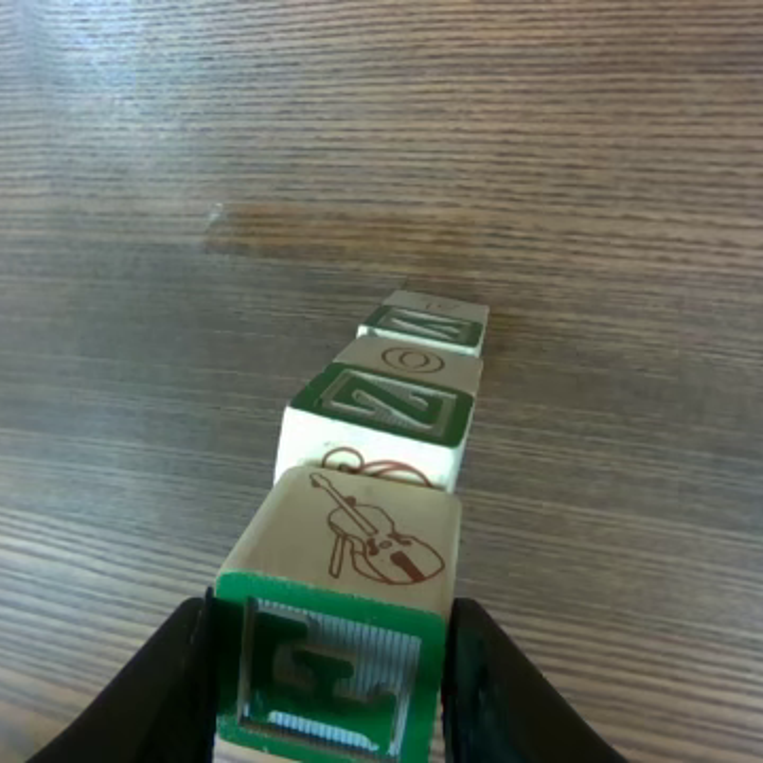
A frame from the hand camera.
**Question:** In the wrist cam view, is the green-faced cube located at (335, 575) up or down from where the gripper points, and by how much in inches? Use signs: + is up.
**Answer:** 0.4

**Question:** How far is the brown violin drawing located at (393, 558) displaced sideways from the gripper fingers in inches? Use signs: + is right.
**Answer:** 0.3

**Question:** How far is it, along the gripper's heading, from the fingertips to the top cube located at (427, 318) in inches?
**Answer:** 4.2

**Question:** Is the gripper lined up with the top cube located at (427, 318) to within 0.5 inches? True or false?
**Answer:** False.

